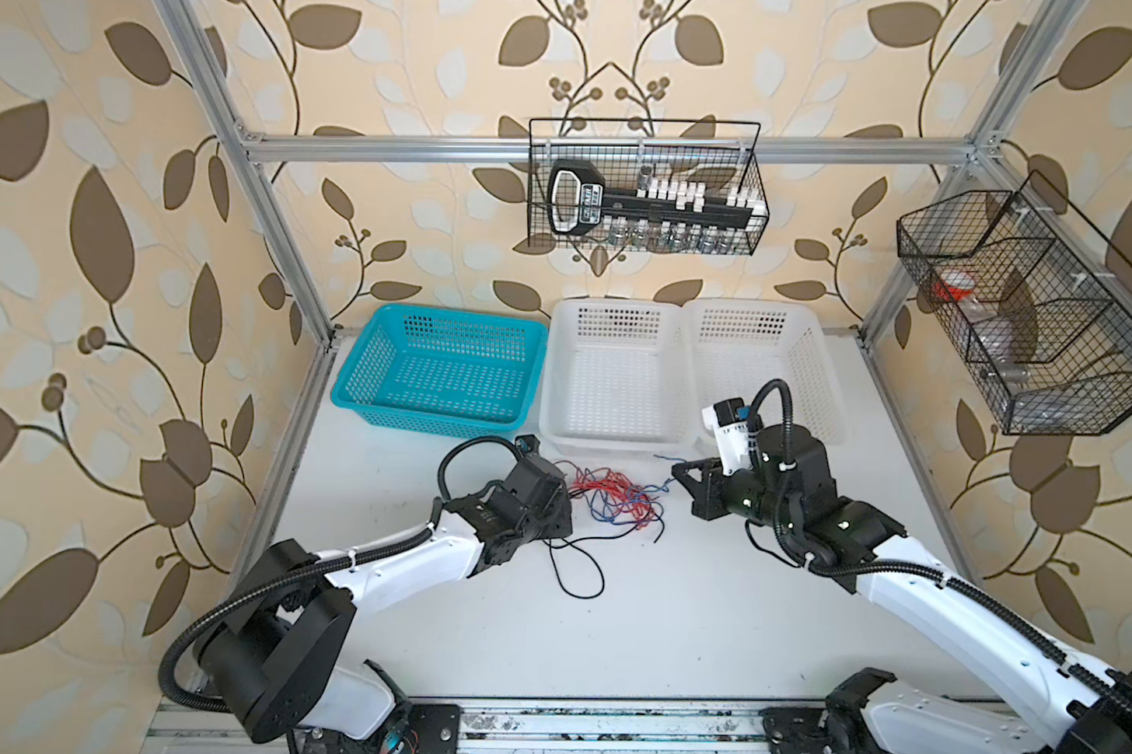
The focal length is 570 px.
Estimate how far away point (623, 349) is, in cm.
118.3
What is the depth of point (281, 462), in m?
1.084
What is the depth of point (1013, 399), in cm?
63.9
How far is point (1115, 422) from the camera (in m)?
0.670
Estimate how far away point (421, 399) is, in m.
1.116
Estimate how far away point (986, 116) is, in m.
0.887
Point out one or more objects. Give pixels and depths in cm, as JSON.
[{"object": "red capped container", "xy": [956, 284], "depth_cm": 81.7}, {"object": "teal plastic basket", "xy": [464, 373], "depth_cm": 115.8}, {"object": "black tool with vials", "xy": [652, 212], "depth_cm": 85.8}]
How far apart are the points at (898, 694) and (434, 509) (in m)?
0.546
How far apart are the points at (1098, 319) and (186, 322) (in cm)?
120.8
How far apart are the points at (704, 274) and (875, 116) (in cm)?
37.5
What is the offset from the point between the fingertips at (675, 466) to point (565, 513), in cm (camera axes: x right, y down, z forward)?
-15.3, 6.3, -0.9
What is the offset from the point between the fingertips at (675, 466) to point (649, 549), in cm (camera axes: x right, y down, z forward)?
-1.9, 14.7, 11.0
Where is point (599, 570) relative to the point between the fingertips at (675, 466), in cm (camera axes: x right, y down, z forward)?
-9.9, 17.6, 9.7
